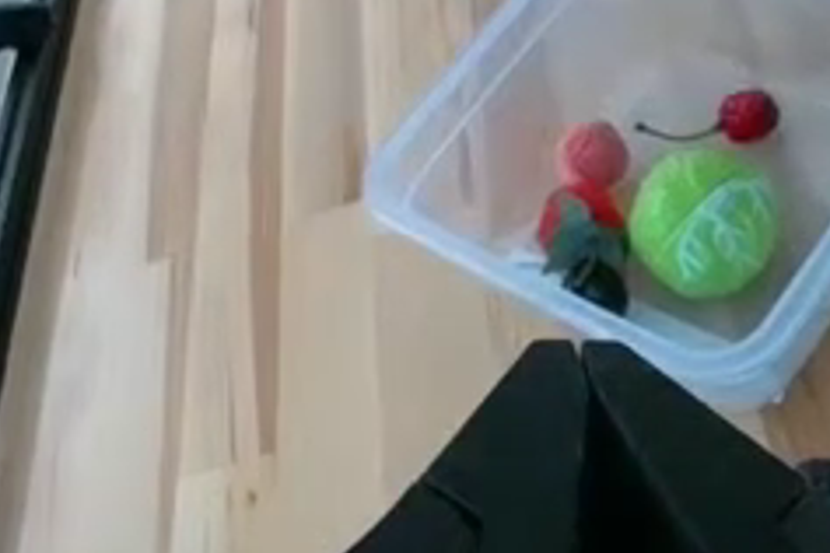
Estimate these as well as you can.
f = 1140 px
Question: Grasp planning: width of the bright green ball (cm)?
Answer: 4.8cm

Question: How far off is the bright green ball from whoever took this picture (cm)?
Answer: 38.8cm

